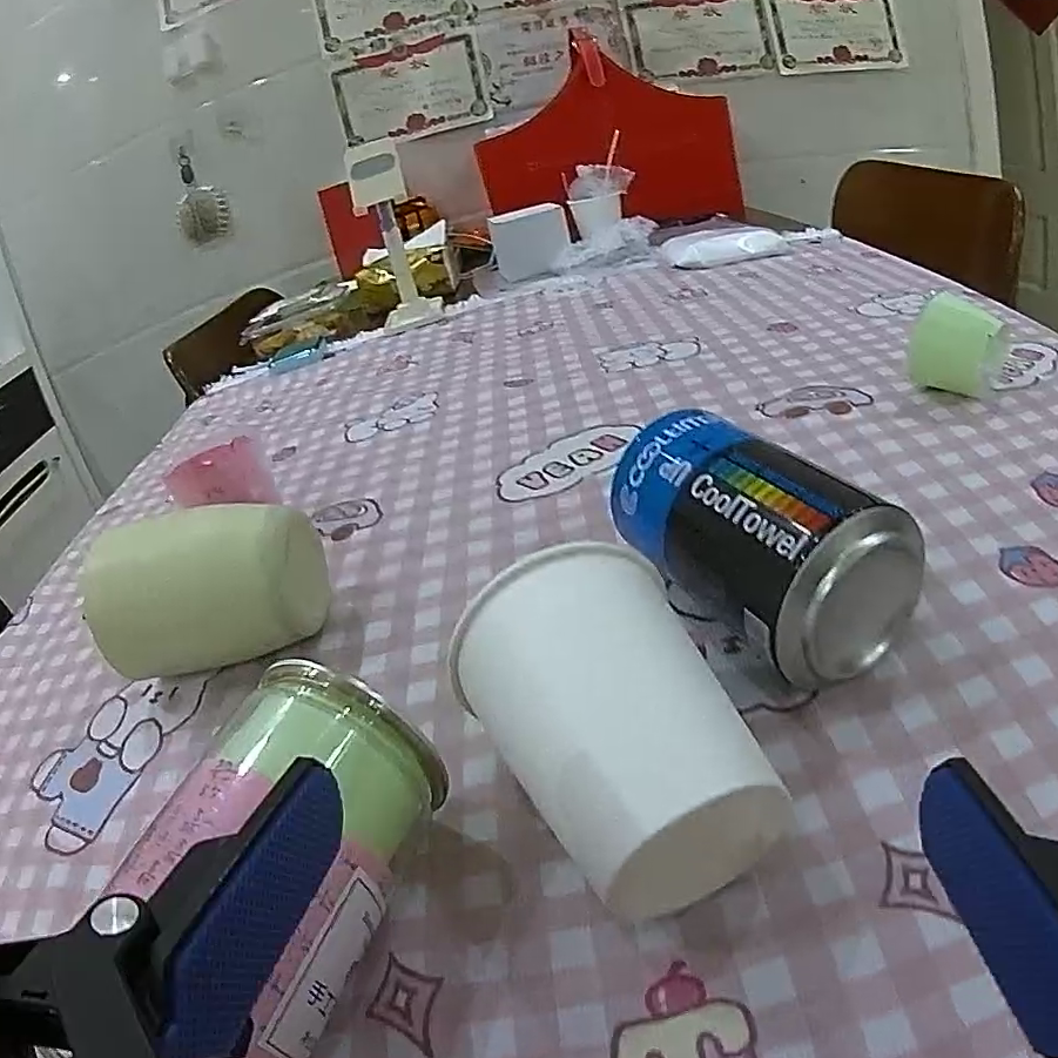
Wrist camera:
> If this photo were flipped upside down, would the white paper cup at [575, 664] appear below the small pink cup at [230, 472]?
no
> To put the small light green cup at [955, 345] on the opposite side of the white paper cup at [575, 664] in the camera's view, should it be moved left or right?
left
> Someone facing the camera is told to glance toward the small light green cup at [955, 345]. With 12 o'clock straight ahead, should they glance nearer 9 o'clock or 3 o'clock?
9 o'clock
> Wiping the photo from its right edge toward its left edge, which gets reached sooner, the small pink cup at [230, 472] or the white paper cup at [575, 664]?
the white paper cup
